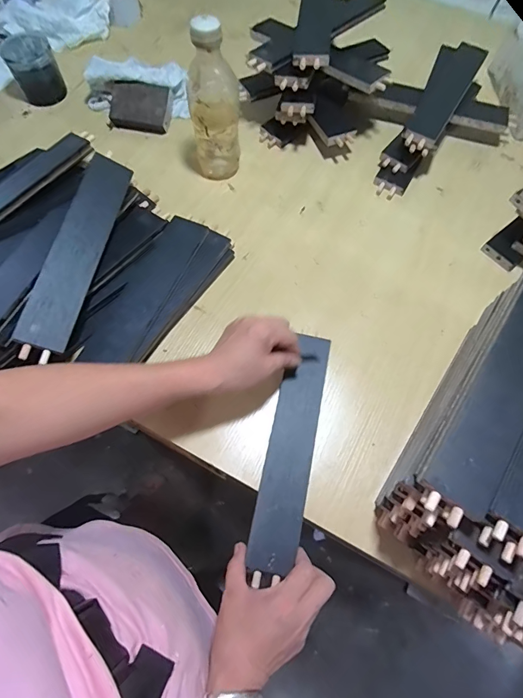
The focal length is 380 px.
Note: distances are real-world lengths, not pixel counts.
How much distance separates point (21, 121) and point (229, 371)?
2.167 feet

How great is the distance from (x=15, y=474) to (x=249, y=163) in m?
1.156

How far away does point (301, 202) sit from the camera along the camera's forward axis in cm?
64.7

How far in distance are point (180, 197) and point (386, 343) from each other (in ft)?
1.377

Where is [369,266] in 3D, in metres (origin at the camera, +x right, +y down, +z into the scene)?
(0.168, -0.127, 0.589)

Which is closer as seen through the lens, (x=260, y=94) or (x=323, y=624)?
(x=260, y=94)

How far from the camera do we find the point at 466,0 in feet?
3.091

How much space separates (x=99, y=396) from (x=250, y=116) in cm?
60.1

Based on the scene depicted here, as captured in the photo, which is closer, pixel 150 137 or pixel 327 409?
pixel 327 409

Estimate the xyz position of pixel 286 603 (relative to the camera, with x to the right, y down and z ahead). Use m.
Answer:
(0.024, 0.236, 0.353)

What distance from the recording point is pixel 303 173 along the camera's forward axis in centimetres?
68.3

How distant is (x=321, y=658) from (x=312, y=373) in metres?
0.975

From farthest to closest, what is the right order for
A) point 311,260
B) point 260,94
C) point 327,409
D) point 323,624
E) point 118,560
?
point 323,624 > point 260,94 > point 311,260 > point 327,409 > point 118,560

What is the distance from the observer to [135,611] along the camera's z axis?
333mm

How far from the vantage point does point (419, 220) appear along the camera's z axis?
2.080 ft

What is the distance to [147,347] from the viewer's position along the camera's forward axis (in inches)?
19.73

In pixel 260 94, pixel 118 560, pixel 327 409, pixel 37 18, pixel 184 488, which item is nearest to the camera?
pixel 118 560

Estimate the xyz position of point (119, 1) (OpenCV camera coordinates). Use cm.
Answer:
(-28.9, -71.1, 79.8)

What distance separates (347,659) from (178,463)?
2.520ft

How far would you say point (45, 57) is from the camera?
679 mm

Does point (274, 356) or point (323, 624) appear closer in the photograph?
point (274, 356)

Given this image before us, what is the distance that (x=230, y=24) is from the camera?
0.891 meters

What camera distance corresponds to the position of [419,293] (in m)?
0.572
